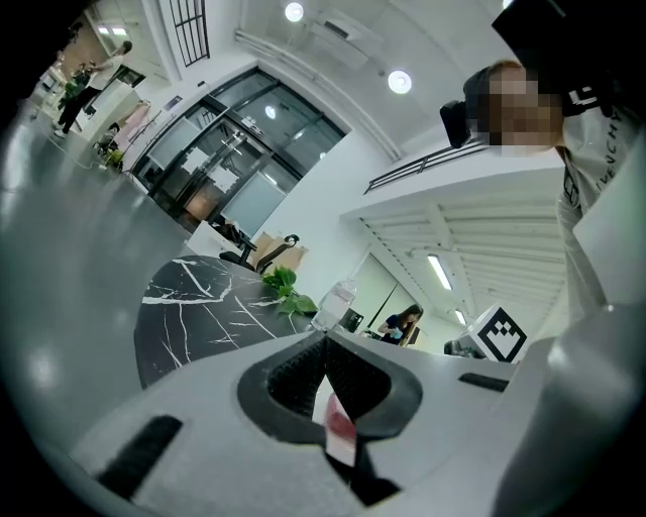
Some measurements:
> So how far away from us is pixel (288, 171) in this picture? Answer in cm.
327.9 cm.
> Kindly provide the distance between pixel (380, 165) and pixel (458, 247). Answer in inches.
121.5 in.
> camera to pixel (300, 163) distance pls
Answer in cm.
333.6 cm.
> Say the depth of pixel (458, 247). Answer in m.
2.125 m.
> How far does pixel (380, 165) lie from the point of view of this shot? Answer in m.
3.823 m.
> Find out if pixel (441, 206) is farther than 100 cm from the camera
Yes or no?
Yes.
